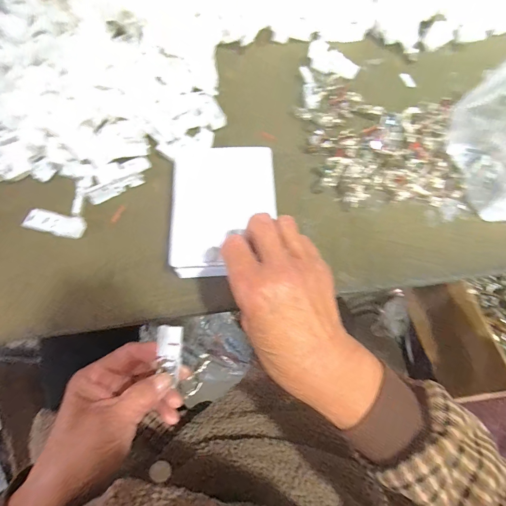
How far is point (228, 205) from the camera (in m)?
0.296
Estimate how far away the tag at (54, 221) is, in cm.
31.4
